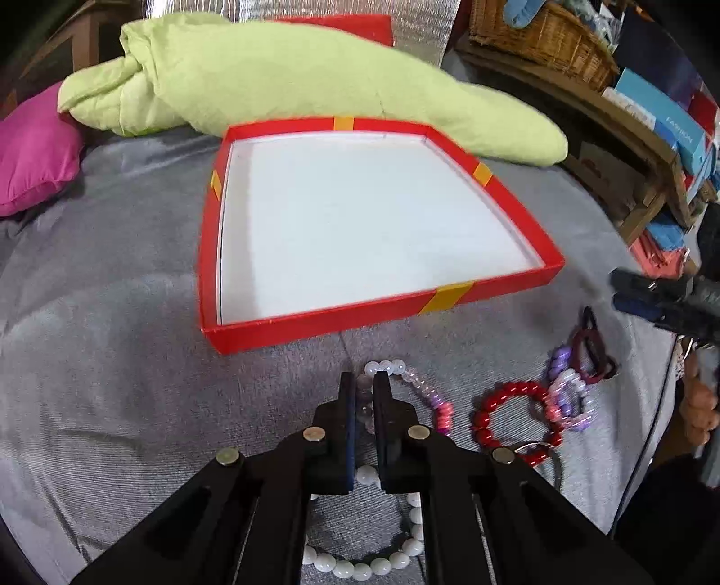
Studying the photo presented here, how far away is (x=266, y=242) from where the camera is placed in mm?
185

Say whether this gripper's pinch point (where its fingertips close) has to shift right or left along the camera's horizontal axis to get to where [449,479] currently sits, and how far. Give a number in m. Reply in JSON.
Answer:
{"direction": "right", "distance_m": 0.022}

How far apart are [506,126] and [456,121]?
10.1 cm

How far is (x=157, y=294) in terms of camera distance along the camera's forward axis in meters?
0.151

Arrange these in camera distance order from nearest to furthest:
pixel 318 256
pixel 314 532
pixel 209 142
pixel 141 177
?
1. pixel 314 532
2. pixel 318 256
3. pixel 141 177
4. pixel 209 142

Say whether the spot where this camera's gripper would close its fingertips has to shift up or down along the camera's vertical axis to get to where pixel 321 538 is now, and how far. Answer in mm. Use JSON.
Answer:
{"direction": "down", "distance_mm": 71}

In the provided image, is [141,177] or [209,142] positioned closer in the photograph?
[141,177]

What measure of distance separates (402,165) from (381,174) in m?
0.039

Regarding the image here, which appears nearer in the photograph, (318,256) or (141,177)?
(318,256)

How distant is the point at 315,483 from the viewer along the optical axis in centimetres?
6.2

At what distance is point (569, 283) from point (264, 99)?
15.22 inches

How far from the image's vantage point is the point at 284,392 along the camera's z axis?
133mm

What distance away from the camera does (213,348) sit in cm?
13.9

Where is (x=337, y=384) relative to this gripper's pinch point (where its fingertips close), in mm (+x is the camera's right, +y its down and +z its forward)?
(-11, 5, 9)

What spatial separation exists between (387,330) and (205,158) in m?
0.301

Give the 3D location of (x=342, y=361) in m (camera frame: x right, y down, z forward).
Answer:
(-0.009, 0.028, 0.147)

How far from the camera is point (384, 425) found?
0.081 m

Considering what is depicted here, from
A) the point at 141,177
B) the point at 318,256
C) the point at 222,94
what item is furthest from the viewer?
the point at 141,177

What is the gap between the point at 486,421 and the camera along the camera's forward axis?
5.12 inches

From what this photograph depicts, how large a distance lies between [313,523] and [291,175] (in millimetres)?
267

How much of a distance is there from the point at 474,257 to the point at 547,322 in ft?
0.265

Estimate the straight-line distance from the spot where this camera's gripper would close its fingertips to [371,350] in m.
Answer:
0.026

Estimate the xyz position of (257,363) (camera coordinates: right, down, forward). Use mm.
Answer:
(-55, 29, 140)

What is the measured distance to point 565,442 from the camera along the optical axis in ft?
0.428

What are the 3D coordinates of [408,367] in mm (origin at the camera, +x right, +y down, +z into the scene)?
(27, 33, 150)

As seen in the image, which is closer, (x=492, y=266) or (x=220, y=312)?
(x=220, y=312)

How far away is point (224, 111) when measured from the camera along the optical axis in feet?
0.749
